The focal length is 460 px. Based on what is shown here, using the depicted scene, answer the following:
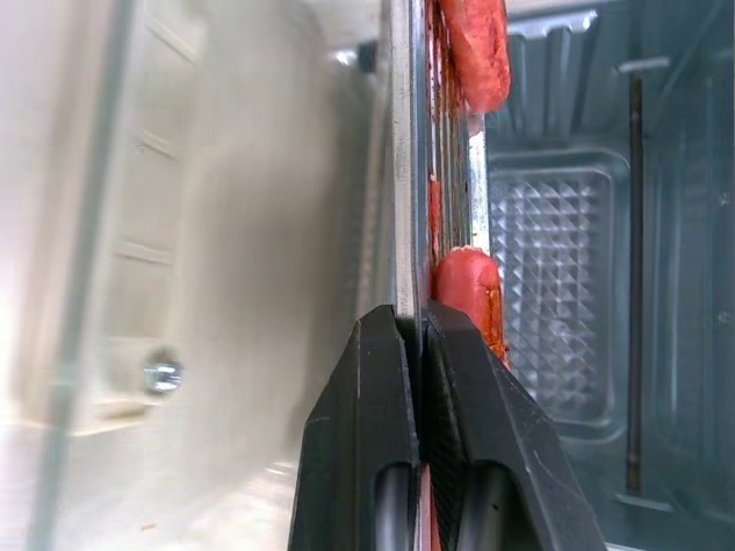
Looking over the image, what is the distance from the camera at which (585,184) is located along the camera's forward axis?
306 mm

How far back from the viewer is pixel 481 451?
0.057 m

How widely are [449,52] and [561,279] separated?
0.223m

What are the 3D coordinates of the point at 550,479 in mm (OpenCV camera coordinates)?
(22, 25, 56)

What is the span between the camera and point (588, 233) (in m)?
0.305

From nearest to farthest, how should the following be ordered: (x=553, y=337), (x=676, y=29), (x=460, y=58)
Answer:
(x=460, y=58)
(x=676, y=29)
(x=553, y=337)

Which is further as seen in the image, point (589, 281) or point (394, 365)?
point (589, 281)

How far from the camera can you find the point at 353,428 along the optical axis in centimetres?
6.0

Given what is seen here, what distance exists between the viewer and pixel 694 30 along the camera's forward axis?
22.7 cm

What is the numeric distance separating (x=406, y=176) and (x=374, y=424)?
44 millimetres

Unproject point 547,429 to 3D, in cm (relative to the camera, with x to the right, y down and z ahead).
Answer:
(2.4, 2.1, 6.2)

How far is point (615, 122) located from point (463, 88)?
192 mm

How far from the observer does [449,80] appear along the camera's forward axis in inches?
5.15

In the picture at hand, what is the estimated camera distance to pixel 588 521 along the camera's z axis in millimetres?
53

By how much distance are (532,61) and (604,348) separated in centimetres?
18.1

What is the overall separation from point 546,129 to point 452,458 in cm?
28.3

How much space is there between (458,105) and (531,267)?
21.1cm

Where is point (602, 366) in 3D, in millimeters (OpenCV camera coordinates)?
(151, 59, 294)

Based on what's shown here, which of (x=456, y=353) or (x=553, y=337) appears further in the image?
(x=553, y=337)

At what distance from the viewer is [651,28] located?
8.90 inches

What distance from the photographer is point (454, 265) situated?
0.324 ft

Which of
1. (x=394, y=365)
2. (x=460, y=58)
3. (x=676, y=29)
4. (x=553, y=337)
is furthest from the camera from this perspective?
(x=553, y=337)

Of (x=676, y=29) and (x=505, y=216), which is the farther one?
(x=505, y=216)
